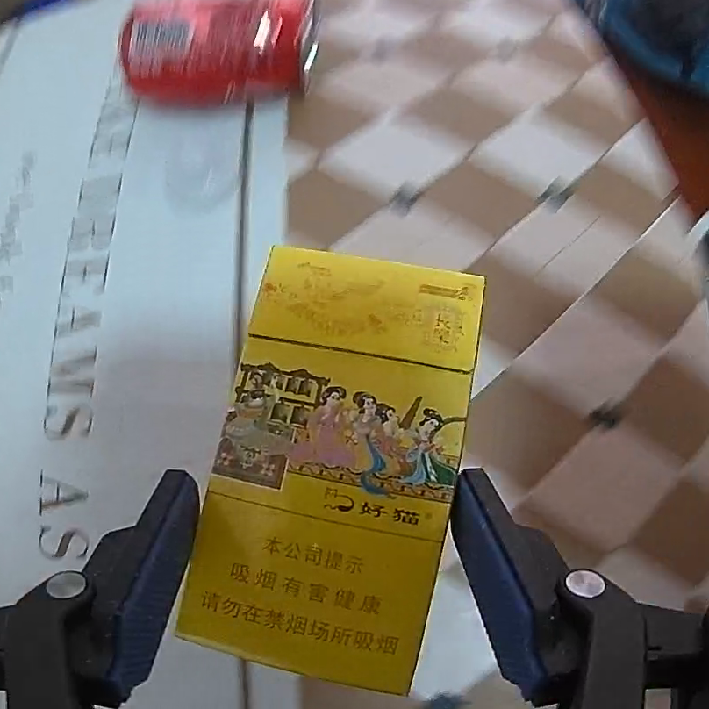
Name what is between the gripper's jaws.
A yellow cigarette pack
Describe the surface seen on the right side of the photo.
It is a brown and cream checked surface with small dark diamond shapes.
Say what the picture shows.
A gripper's two dark jaws are around a yellow pack with Chinese writing, with a red can lying on a pale printed surface behind it.
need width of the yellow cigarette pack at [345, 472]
My estimate is 5.2 cm.
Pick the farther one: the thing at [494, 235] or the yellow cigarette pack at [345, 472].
The thing at [494, 235] is farther.
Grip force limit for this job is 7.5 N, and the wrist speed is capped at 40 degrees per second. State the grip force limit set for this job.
7.5 N
